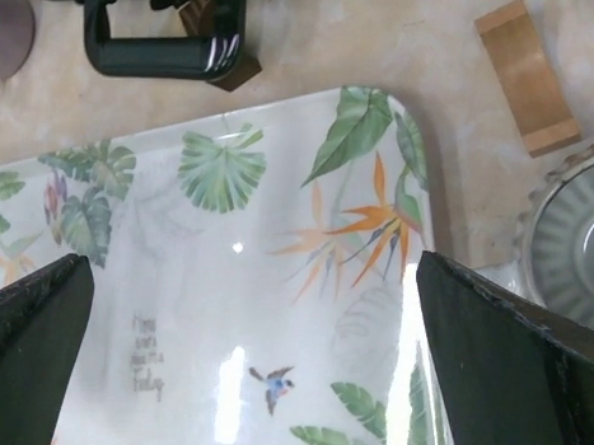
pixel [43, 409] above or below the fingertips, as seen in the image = below
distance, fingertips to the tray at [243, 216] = 21.7 centimeters
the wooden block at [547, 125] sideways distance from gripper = 14.3 centimeters right
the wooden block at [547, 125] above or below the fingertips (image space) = above
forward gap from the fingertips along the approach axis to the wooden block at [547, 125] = 12.0 centimeters
